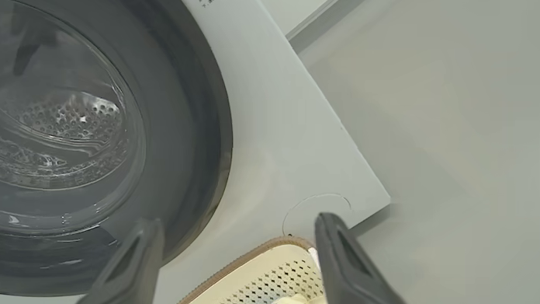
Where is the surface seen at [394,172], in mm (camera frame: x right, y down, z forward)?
(216, 38, 689)

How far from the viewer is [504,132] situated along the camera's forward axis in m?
0.621

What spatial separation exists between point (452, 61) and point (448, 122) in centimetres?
16.8

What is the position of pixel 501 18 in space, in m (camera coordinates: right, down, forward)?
(0.449, -0.258, 0.793)

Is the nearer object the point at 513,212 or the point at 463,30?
the point at 513,212

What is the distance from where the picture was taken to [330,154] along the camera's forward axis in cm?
52.9

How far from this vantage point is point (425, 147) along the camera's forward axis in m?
0.690

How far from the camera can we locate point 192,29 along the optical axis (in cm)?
35.1

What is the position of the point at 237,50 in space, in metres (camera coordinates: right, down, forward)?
(-0.034, -0.108, 0.420)

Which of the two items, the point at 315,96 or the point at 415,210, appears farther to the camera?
the point at 415,210

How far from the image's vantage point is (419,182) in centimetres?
64.9

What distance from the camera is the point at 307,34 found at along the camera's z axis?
3.931 ft

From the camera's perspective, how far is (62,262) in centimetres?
48.5

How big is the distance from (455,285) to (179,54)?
0.445 metres

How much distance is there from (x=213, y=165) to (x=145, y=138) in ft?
0.298

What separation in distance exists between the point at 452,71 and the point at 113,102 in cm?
63.0

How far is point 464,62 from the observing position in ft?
2.533

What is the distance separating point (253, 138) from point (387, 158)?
0.332 m

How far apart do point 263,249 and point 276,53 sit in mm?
275

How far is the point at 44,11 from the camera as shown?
35.8 centimetres

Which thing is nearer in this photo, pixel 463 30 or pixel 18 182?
pixel 18 182

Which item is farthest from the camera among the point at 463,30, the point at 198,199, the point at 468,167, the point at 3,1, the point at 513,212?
the point at 463,30

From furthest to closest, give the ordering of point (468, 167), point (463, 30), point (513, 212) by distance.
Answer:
point (463, 30) > point (468, 167) > point (513, 212)
